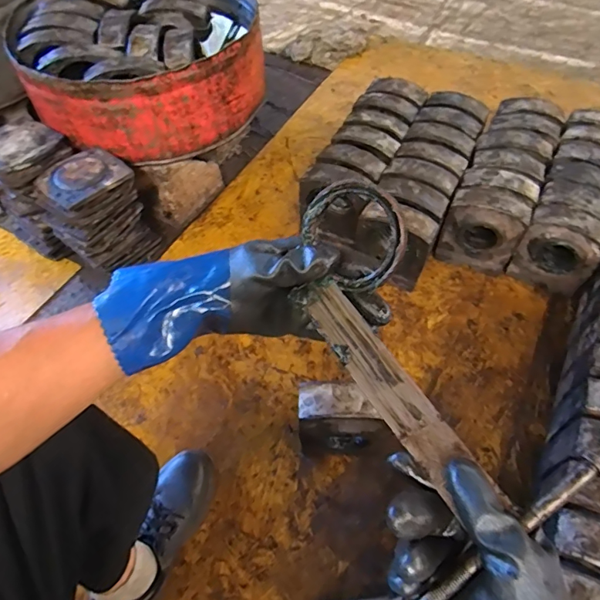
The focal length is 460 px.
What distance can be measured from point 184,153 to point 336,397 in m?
0.67

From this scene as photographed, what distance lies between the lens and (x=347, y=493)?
2.741ft

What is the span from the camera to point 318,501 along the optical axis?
82.6cm

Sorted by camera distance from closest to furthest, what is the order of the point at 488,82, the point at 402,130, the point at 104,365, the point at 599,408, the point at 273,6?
the point at 104,365 → the point at 599,408 → the point at 402,130 → the point at 488,82 → the point at 273,6

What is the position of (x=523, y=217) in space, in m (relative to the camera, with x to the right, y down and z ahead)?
(0.470, -0.174, 0.974)

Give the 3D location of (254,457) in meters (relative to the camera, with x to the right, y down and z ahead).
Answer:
(-0.086, 0.296, 0.867)

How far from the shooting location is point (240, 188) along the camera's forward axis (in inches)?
50.24

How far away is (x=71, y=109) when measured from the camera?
0.94 m

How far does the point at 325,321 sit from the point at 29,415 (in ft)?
0.78

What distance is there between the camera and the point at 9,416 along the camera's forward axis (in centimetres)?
33.7

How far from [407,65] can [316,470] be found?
4.671 ft

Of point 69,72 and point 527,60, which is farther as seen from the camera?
point 527,60

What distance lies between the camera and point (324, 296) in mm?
391

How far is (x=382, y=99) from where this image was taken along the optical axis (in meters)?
1.20

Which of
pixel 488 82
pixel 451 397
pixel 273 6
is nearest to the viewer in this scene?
pixel 451 397

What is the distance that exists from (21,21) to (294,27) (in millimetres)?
1073

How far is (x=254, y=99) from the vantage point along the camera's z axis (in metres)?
1.11

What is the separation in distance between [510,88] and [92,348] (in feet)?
5.42

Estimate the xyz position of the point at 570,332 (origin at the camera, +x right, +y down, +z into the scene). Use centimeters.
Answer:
(58.3, 7.1, 99.9)

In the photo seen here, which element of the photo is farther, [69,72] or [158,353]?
[69,72]

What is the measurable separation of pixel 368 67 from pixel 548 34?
0.77m

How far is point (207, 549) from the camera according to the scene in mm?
782

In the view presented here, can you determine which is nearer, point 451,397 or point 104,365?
point 104,365
